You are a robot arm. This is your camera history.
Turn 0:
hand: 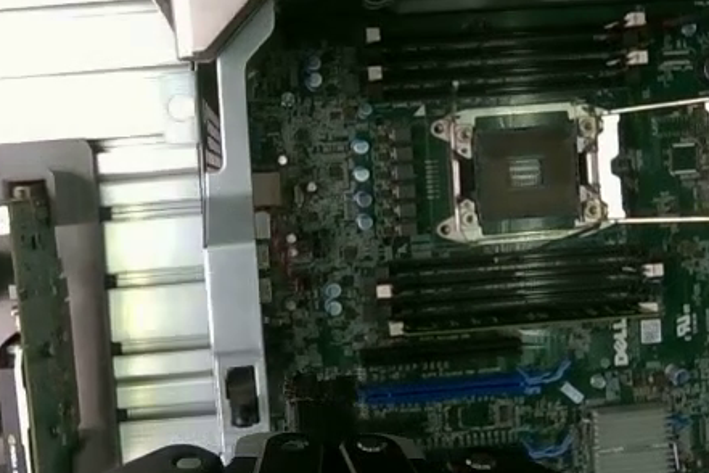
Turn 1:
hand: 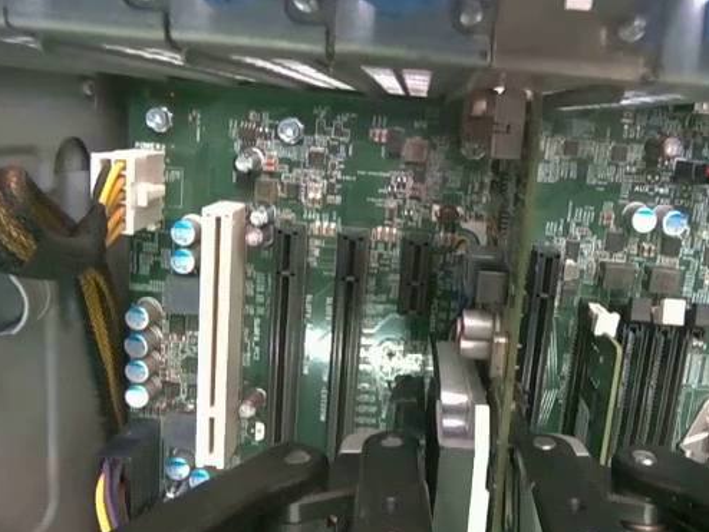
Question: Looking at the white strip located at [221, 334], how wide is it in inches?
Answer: 0.5 inches

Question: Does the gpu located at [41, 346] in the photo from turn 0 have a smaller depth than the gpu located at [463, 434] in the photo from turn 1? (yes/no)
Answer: No

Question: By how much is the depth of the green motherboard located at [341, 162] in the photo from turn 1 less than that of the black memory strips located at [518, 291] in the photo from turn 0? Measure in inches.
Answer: 6.8 inches

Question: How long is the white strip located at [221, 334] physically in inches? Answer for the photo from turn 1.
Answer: 3.4 inches

